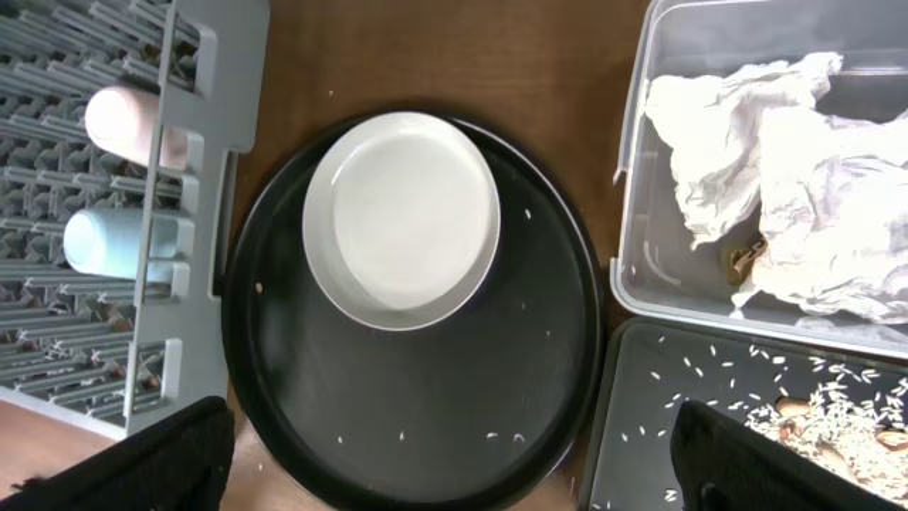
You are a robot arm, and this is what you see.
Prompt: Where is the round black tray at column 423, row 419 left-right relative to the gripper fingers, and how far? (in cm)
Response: 2.5 to the left

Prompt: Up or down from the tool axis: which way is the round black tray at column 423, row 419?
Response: down

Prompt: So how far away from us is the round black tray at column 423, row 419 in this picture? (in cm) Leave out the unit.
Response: 40.3

